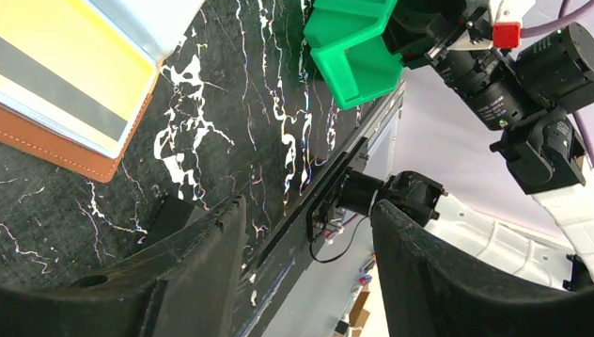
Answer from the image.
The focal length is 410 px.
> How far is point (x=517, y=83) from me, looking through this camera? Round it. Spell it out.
Thirty-nine centimetres
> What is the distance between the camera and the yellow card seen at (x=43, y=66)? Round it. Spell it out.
Eighteen centimetres
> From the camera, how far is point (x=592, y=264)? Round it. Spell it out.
Forty-six centimetres
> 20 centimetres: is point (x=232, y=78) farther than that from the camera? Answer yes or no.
Yes
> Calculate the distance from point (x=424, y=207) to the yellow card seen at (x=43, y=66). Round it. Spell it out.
Forty-eight centimetres
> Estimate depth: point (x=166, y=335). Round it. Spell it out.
Seven centimetres
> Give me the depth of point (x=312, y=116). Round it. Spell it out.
Forty-eight centimetres
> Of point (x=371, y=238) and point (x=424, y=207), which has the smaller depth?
Point (x=424, y=207)
